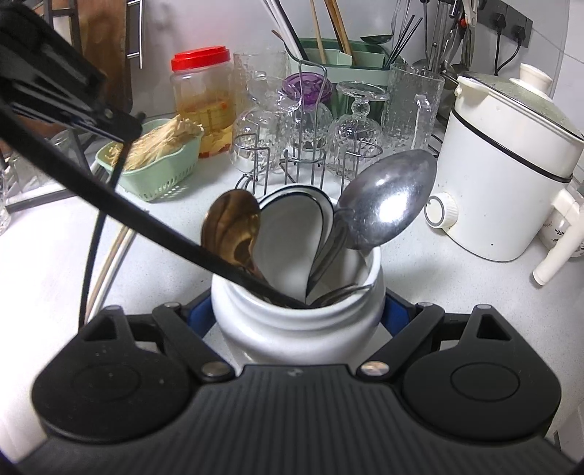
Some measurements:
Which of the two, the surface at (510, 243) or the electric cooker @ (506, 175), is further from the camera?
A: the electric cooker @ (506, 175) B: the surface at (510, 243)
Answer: B
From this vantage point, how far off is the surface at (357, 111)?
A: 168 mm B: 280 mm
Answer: B
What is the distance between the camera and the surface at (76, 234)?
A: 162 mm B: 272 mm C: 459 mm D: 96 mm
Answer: B
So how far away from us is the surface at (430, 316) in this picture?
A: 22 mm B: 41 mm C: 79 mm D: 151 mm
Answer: C
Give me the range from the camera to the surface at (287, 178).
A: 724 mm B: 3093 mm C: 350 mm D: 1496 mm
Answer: C
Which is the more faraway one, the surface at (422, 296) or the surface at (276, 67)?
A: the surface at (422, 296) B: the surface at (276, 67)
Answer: B
